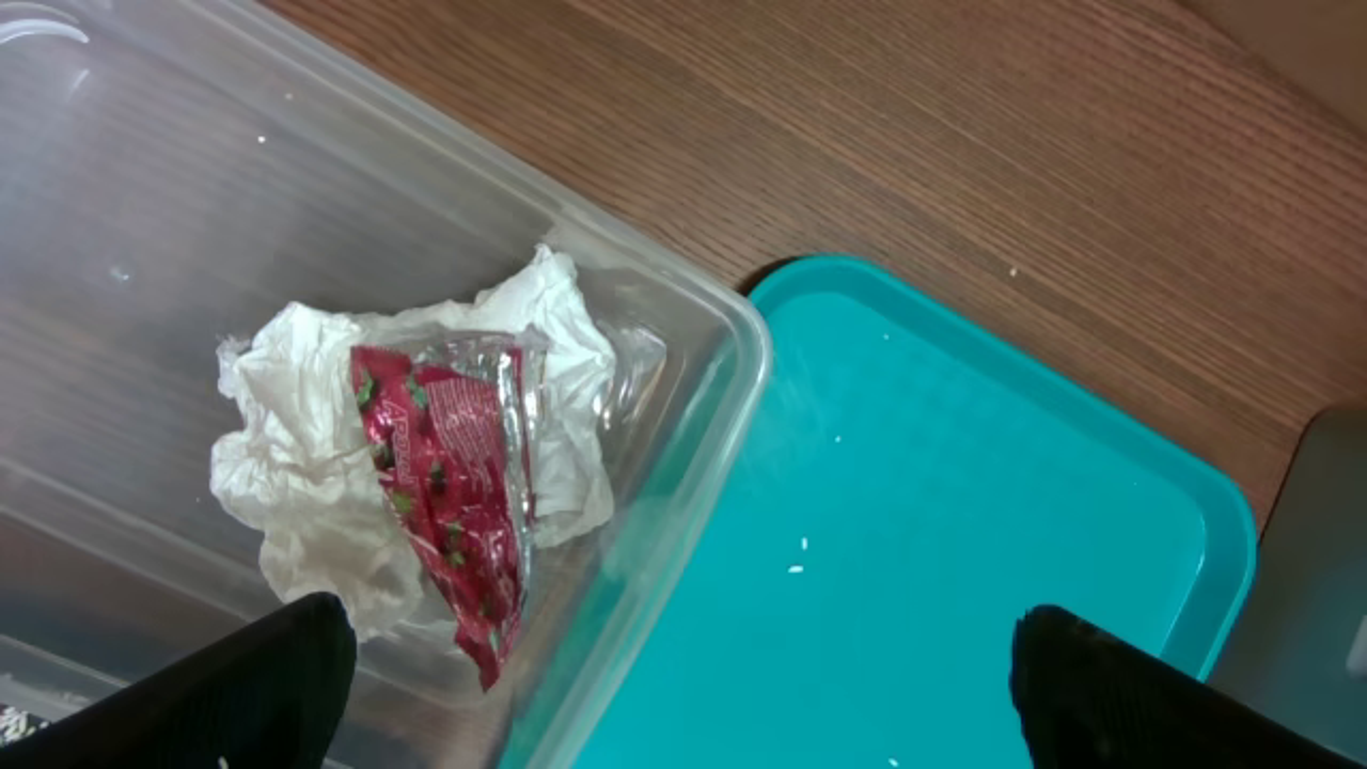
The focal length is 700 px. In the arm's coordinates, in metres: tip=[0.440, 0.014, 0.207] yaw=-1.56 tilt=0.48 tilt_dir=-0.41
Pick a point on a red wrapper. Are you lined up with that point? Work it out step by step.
Red wrapper: at (438, 396)
Going straight down, the gripper lands at: (589, 463)
Gap right in the image ~ -0.052 m
Gap up in the image ~ 0.026 m
Image right, in the arm's axes = (cos(yaw), sin(yaw)) = (cos(-1.56), sin(-1.56)) = (0.011, -1.000)
Image up, in the arm's axes = (-sin(yaw), cos(yaw)) = (1.000, 0.011)
Move = gap right * image right + gap up * image up = -0.052 * (0.011, -1.000) + 0.026 * (1.000, 0.011) = (0.025, 0.052) m
Goal = tip + move = (0.440, 0.014) + (0.025, 0.052) = (0.465, 0.066) m
Length of the move = sqrt(0.025**2 + 0.052**2) = 0.058 m
Lined up (within 0.02 m)? 0.058 >= 0.02, so no
